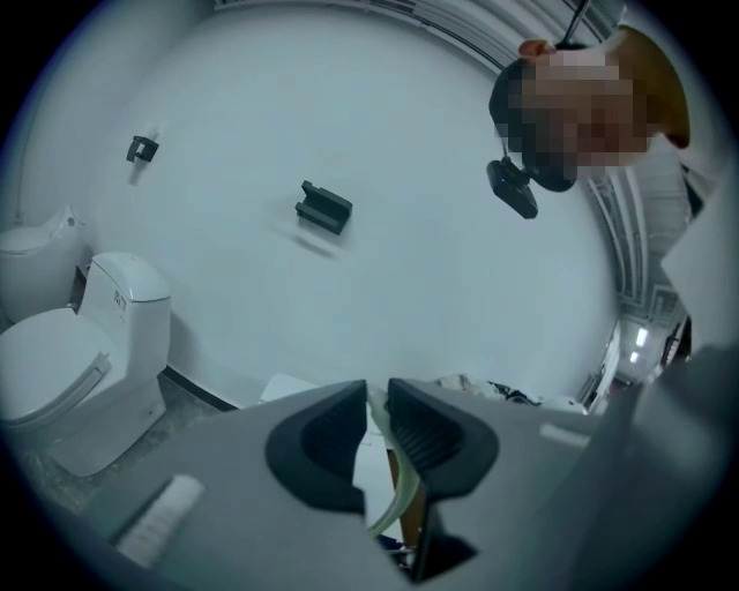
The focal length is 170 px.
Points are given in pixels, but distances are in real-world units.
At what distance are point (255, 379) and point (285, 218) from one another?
690 mm

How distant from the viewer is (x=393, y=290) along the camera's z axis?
653mm

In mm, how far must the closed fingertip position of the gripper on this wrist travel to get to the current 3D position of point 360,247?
551

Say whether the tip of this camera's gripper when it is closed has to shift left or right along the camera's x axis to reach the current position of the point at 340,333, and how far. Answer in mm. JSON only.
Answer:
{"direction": "left", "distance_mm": 136}

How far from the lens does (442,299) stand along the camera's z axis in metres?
0.687

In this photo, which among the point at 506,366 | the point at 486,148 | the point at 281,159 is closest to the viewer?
the point at 281,159

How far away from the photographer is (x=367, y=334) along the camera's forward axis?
2.204ft

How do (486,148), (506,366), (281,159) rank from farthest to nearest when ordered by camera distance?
(506,366) > (486,148) > (281,159)

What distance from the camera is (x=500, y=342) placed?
30.72 inches

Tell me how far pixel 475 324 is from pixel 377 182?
736 mm

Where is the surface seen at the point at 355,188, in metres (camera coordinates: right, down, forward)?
(-0.065, -0.385, 0.567)

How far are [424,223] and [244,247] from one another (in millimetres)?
687

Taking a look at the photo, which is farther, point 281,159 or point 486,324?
point 486,324

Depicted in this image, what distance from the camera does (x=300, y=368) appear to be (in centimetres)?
66.2

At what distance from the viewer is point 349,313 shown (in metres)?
0.648

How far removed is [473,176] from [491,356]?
884 millimetres

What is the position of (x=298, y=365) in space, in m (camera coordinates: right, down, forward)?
(-0.309, 0.292, 0.659)

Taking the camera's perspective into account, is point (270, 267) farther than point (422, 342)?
No

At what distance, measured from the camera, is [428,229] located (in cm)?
62.7

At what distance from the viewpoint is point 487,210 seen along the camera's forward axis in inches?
25.37

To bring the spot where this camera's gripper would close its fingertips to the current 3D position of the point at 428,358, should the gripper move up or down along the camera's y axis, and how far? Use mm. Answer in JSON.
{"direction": "down", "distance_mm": 231}

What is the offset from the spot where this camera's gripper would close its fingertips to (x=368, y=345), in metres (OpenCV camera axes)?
(-0.025, 0.151, 0.572)

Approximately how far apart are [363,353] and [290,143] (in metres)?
0.880

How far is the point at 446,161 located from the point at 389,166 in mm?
253

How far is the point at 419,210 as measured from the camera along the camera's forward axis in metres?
0.610

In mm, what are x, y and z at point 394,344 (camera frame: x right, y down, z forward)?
(87, 204, 695)
